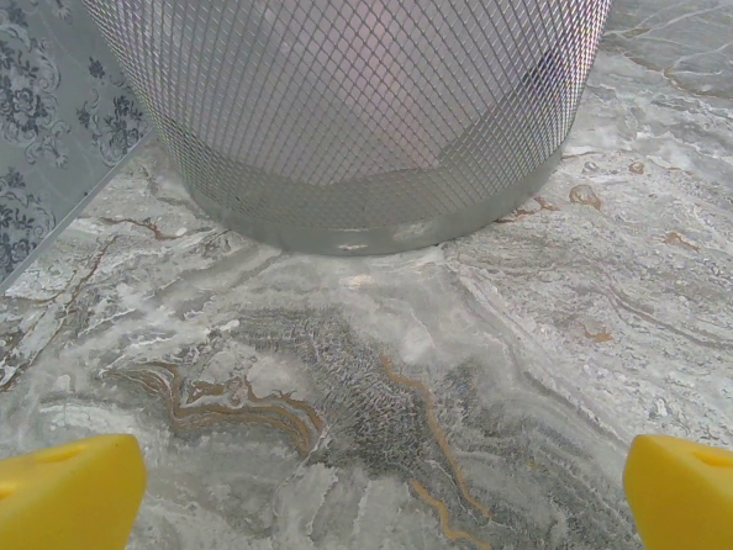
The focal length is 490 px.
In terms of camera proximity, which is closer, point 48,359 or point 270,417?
point 270,417

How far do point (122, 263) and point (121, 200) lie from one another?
0.045 metres

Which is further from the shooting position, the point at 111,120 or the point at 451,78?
the point at 111,120

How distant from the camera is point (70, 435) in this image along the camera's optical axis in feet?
0.550

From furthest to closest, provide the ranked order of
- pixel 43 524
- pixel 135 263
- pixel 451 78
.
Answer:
pixel 135 263 → pixel 451 78 → pixel 43 524

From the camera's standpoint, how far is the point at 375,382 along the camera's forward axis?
169 millimetres

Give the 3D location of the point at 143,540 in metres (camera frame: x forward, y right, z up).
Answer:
(0.144, -0.067, -0.080)

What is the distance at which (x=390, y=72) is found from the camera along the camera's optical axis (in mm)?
127

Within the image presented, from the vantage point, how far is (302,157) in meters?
0.156

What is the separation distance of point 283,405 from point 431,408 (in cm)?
5.1

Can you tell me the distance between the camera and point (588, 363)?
166 millimetres

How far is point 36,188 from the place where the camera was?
29.4 centimetres

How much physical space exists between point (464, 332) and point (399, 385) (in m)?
0.032

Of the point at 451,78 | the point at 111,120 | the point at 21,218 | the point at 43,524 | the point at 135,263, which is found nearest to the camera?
the point at 43,524

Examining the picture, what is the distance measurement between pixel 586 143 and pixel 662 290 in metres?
0.094

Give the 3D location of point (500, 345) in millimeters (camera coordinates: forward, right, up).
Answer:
(174, 48, -26)

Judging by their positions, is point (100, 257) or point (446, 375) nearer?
point (446, 375)

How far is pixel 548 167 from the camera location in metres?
0.215

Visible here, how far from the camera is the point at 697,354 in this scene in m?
0.164

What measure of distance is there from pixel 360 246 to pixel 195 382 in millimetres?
81

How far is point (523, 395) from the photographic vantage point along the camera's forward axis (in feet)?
0.529

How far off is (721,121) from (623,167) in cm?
6.7

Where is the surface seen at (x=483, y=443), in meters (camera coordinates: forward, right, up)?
(0.153, 0.037, -0.054)
